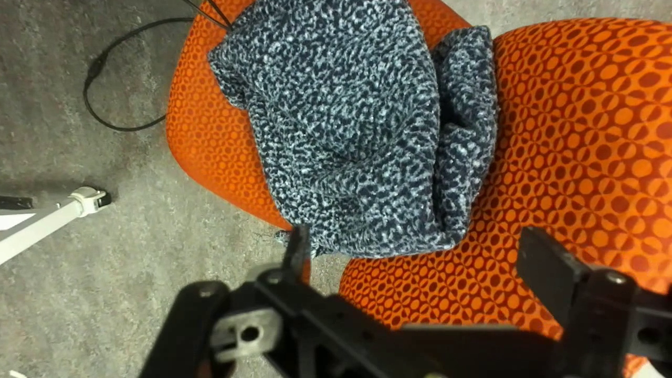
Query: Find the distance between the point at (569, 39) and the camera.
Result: 35.1 centimeters or so.
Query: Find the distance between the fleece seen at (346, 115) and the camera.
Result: 45.5 centimeters or so.
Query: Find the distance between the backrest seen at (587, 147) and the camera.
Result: 31.6 centimeters or so.
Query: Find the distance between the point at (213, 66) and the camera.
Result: 65.1 centimeters or so.
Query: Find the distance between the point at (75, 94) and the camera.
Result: 124.0 centimeters or so.
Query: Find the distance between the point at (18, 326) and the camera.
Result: 157.9 centimeters or so.
